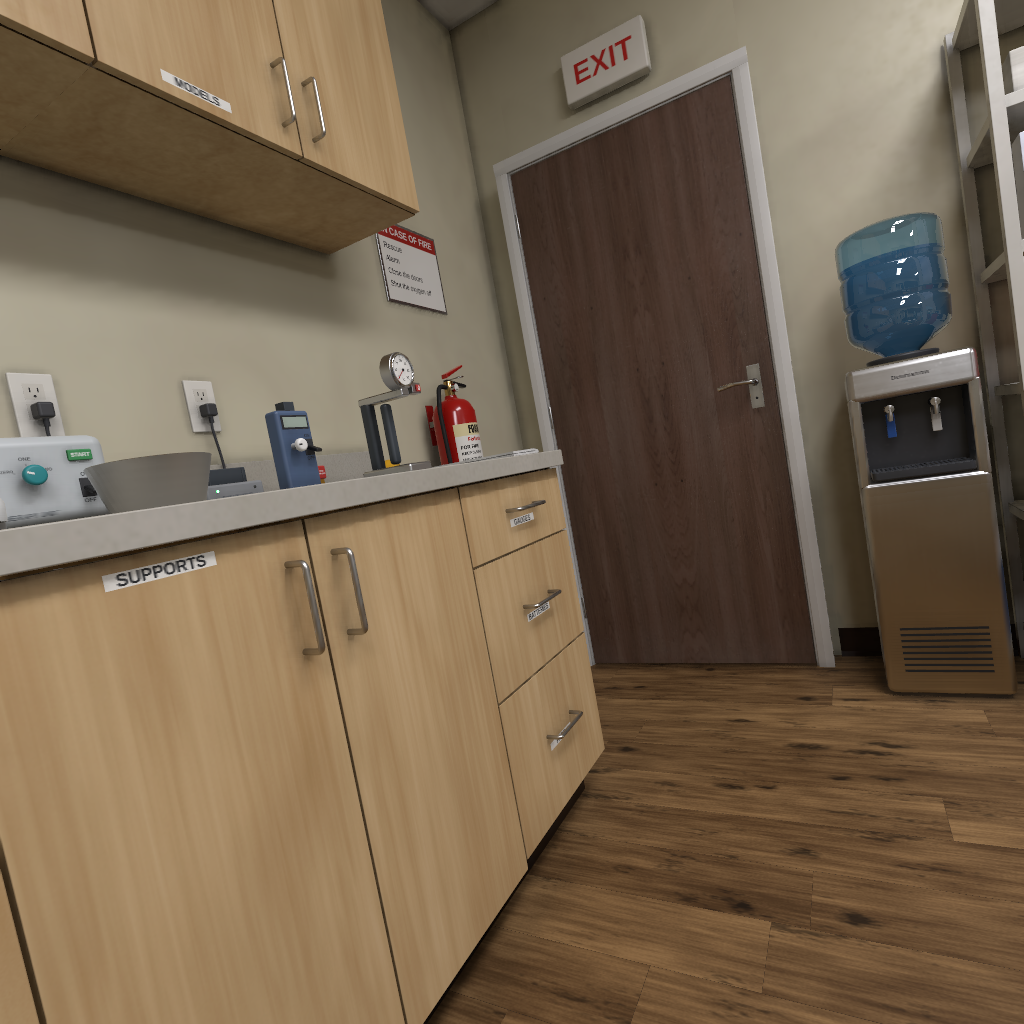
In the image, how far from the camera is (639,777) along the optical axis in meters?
1.623

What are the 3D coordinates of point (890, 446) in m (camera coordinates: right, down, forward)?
(1.134, -0.196, 1.812)

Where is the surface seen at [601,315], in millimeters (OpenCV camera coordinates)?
(343, -753, 2317)

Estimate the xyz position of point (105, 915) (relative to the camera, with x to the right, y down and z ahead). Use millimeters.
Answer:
(-370, 367, 551)

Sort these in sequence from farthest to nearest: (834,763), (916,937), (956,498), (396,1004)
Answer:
(956,498)
(834,763)
(916,937)
(396,1004)

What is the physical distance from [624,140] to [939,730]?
6.984 feet

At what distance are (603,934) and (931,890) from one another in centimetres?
59.2

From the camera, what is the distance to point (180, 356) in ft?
4.338

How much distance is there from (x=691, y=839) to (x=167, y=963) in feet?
3.550

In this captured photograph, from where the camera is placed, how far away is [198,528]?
2.134 ft

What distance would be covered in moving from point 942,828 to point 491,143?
2.723m

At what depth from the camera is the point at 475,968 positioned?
1.092 m

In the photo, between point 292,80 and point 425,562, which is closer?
point 425,562

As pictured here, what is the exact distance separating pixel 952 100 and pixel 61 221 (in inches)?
92.55

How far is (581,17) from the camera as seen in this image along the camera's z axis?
229.0 centimetres

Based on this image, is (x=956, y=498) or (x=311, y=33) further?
(x=956, y=498)

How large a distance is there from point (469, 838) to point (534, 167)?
7.611 feet

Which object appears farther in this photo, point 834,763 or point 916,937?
point 834,763

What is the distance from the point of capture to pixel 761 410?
2.101 metres

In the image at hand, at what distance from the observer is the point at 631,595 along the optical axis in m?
2.427

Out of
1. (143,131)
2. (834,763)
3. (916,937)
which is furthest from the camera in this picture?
(834,763)

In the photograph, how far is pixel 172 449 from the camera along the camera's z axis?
128.1 cm

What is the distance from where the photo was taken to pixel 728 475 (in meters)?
2.184
